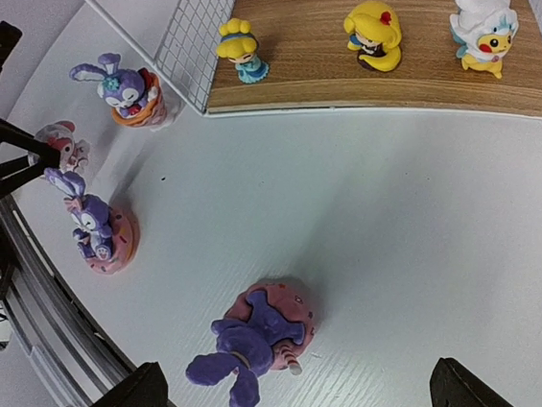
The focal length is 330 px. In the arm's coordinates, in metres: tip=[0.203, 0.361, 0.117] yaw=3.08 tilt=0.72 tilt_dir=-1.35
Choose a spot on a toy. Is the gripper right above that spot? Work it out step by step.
Toy: at (484, 24)
Going straight down, the gripper lands at: (342, 333)
Offset right in the picture ≈ 0.108 m
Offset up in the picture ≈ 0.177 m
Picture right, in the arm's axes = (cos(yaw), sin(yaw)) = (cos(3.08), sin(3.08)) = (-0.998, 0.062)
Picture up, in the arm's axes = (-sin(yaw), cos(yaw)) = (-0.062, -0.998)
Move = offset right × picture right + offset up × picture up = 0.108 × (-0.998, 0.062) + 0.177 × (-0.062, -0.998) = (-0.119, -0.170) m
New position = tip + move = (0.203, 0.361) + (-0.119, -0.170) = (0.084, 0.191) m
Distance to move = √((-0.119)² + (-0.170)²) = 0.208 m
Lined up (within 0.02 m)? 0.208 ≥ 0.02, so no
